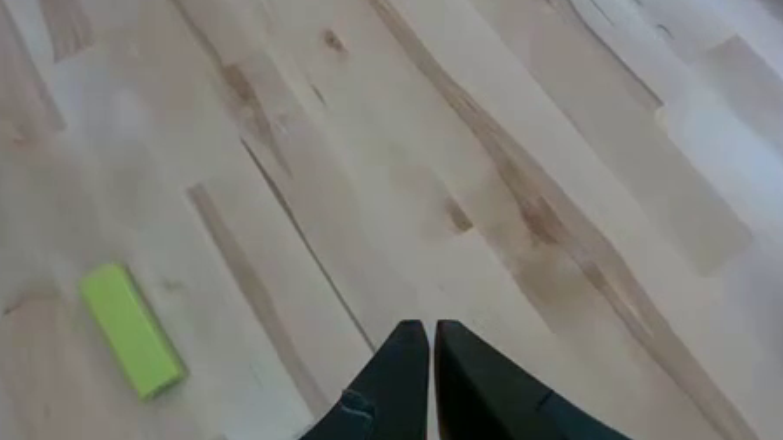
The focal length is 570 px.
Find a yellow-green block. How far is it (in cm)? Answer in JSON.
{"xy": [147, 355], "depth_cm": 29.5}
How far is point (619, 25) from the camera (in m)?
0.368
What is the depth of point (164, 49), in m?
0.370
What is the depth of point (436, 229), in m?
0.328
